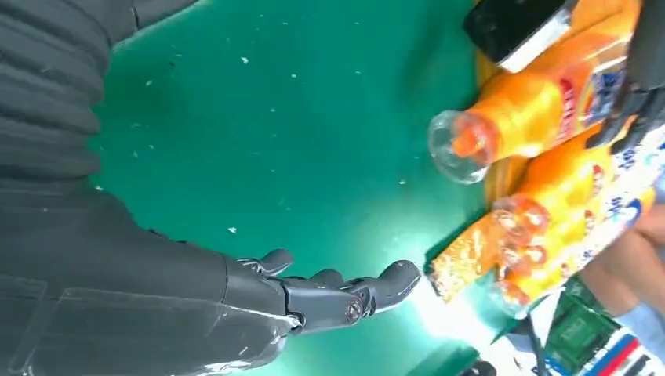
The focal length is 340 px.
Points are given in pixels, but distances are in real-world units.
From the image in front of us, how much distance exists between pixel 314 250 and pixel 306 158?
0.093 metres

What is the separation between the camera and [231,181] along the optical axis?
0.228 m

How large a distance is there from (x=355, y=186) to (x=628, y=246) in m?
0.590

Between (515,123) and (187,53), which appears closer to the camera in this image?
(187,53)

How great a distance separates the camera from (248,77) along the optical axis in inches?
7.89

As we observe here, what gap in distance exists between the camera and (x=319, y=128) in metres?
0.243

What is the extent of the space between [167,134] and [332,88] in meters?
0.109

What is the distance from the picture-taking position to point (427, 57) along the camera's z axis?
26.1 centimetres

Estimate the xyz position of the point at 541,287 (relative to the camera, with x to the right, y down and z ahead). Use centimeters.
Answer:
(29.9, 14.0, 48.3)

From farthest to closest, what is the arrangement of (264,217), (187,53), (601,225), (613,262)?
1. (613,262)
2. (601,225)
3. (264,217)
4. (187,53)

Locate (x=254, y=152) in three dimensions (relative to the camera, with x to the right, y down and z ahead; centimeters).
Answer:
(-5.2, -2.5, 22.7)

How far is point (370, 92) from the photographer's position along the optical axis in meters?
0.250

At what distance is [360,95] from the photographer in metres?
0.247

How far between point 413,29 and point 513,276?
41.2 centimetres

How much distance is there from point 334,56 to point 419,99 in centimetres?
9.0

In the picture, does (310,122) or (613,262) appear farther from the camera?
(613,262)

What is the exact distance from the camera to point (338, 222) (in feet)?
0.990

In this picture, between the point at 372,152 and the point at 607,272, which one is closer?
the point at 372,152

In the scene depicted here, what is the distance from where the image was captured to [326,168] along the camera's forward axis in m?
0.264

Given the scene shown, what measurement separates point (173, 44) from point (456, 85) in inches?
8.76

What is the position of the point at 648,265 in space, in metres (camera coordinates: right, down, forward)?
(0.542, 0.129, 0.579)

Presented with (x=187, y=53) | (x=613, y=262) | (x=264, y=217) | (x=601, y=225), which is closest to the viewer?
(x=187, y=53)

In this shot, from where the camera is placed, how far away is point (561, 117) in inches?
10.94
